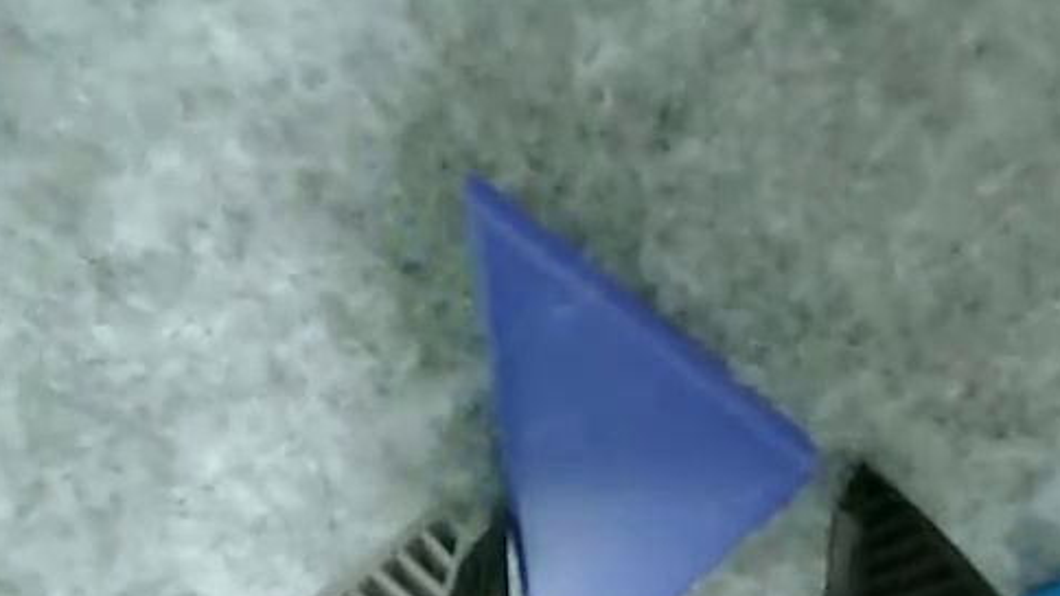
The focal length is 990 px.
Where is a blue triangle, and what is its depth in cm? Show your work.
Location: (644, 461)
Edges: (501, 446), (765, 404)
Span in the image = √((765 − 501)² + (446 − 404)²) = 267 px
True span ≈ 2.9 cm
Distance = focal length × true span ÷ span in the image = 990 × 2.9 ÷ 267 = 10.8 cm
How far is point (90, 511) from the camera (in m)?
0.114
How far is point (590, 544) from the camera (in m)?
0.112
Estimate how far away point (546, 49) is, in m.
0.094
